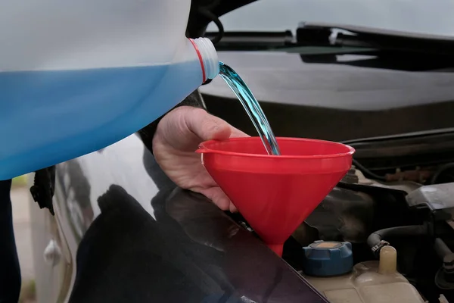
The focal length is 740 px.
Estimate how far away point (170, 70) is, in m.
0.643
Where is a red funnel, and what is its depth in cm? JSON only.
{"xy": [275, 179], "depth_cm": 64.3}
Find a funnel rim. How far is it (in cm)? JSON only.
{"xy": [272, 156], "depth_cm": 63.5}
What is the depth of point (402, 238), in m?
0.809
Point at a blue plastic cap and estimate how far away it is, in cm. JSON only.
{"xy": [328, 258], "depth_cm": 71.0}
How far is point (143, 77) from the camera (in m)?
0.623
